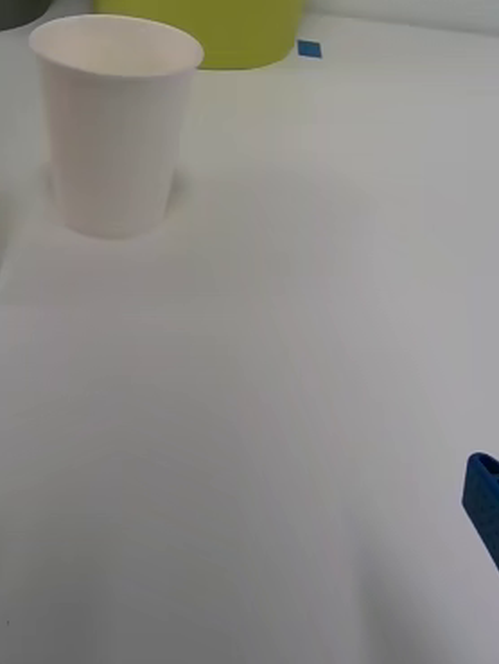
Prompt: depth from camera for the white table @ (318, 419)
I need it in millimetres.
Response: 256 mm.

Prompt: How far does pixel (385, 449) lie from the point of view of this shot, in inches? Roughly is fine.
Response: 10 in.

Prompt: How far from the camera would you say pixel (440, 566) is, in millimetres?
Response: 219 mm.

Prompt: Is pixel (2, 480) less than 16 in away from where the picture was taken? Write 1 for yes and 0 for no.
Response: 1

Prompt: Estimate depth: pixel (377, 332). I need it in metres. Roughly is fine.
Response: 0.30 m.

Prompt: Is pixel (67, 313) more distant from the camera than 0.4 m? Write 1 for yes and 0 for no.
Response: 0

